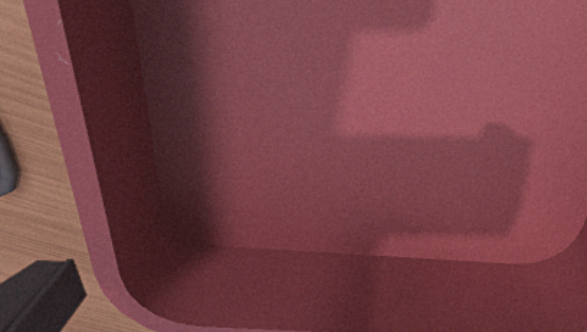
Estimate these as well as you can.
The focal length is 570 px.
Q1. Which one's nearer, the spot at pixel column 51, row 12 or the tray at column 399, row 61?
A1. Pretty sure it's the spot at pixel column 51, row 12.

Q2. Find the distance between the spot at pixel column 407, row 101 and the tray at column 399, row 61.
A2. 1.6 cm

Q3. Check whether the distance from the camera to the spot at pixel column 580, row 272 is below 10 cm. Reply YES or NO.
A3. NO.

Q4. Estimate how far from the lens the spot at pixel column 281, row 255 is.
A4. 24.1 cm, roughly.

